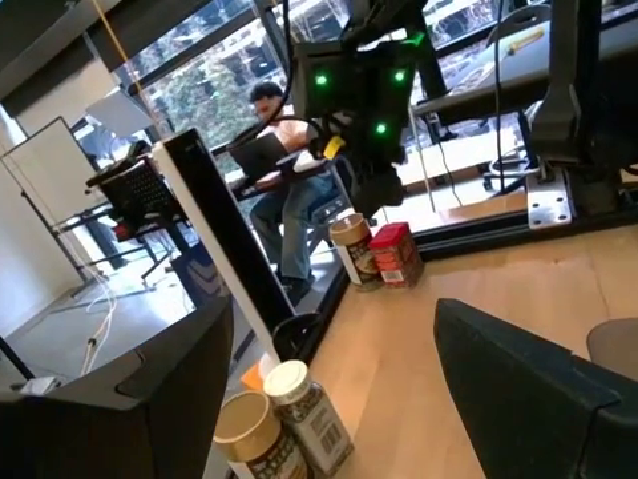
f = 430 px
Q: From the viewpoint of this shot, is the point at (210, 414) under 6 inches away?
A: yes
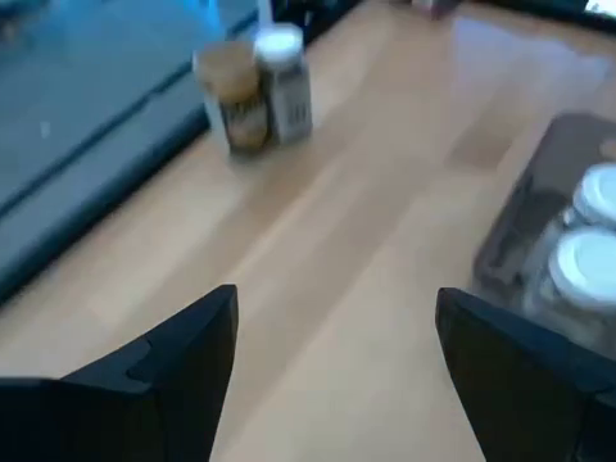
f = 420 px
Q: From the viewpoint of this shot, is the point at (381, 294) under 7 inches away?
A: no
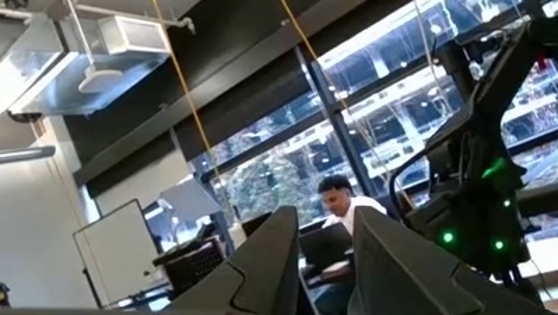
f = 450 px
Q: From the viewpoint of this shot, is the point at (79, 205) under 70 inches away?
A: no
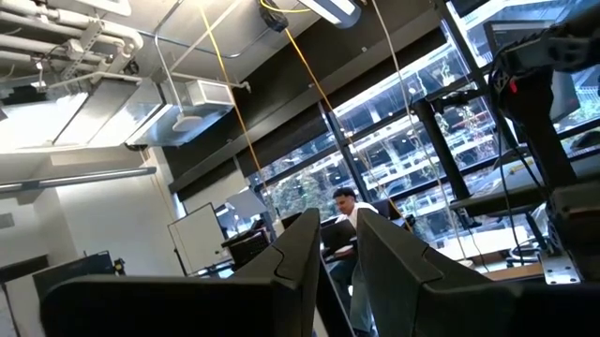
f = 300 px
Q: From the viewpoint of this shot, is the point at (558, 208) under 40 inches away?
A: yes
